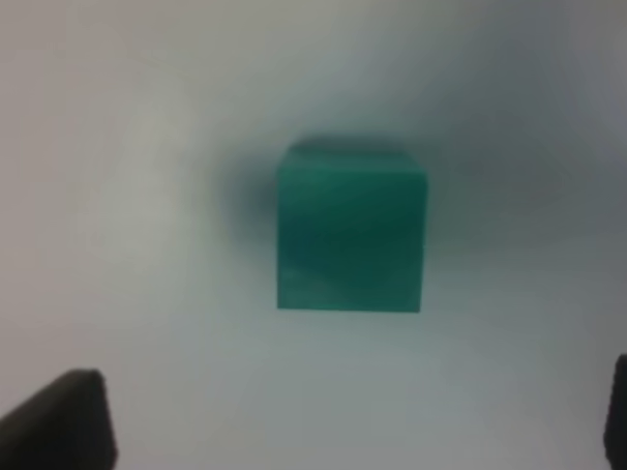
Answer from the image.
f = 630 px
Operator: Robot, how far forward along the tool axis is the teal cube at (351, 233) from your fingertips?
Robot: 0.061 metres
